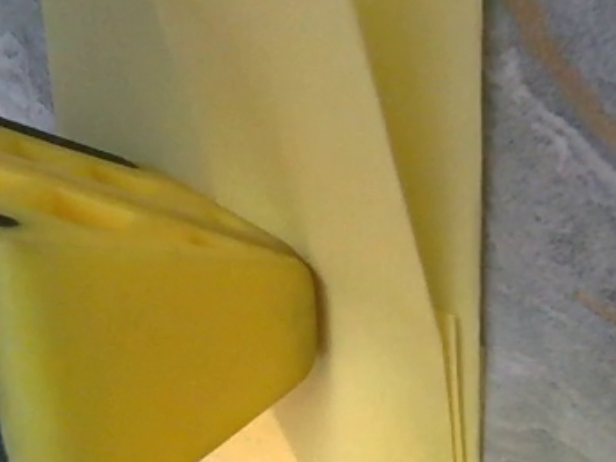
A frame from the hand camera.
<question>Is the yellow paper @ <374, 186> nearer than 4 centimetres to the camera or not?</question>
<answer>No</answer>
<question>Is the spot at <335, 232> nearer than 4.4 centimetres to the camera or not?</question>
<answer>No</answer>
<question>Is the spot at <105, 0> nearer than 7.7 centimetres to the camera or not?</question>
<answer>No</answer>
